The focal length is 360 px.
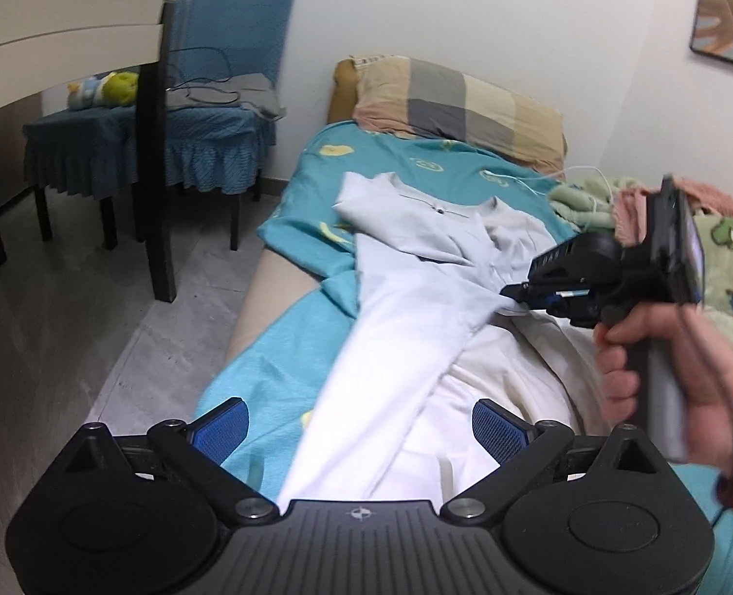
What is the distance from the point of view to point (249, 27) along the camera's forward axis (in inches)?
36.44

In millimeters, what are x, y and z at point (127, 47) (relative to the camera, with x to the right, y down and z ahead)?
(-368, -396, 364)

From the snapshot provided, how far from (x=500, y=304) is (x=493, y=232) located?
132mm

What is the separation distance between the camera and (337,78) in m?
1.001

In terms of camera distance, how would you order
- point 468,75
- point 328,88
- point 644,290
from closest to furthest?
1. point 644,290
2. point 468,75
3. point 328,88

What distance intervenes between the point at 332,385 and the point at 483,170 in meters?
0.764

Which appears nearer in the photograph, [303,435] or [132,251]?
[303,435]

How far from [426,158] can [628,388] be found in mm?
714

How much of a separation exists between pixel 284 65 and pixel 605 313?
1.282 meters

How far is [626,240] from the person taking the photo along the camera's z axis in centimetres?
58.6

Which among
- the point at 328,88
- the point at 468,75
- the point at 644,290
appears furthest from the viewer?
the point at 328,88

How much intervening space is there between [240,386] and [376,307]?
4.89 inches

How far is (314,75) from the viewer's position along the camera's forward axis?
1091 millimetres

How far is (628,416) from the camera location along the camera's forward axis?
0.184 m

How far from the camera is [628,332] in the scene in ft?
0.634

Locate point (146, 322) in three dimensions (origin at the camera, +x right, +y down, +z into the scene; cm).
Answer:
(-53.5, 5.5, 76.2)

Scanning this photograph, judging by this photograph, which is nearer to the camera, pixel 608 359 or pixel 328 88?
pixel 608 359

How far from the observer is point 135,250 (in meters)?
0.953

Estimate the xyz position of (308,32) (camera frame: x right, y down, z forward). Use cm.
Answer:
(-19.5, -92.5, 99.5)

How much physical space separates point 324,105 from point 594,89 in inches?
42.02

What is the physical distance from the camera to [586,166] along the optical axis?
49.32 inches

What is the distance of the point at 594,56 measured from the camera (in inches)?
37.84
